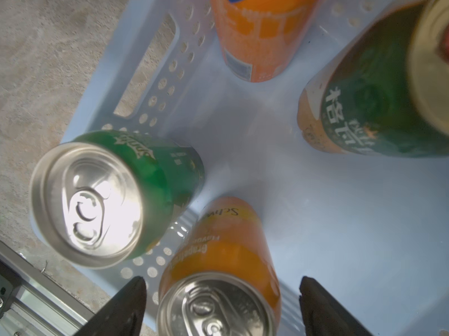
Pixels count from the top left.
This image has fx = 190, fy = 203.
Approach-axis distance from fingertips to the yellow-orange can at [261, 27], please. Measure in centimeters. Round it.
Roughly 5 cm ahead of the tips.
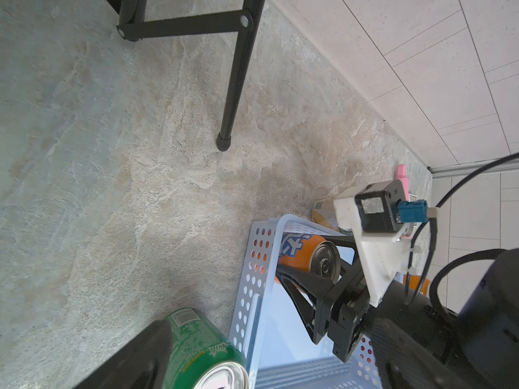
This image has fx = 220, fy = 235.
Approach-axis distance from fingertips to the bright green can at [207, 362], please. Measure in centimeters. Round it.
Roughly 4 cm ahead of the tips.
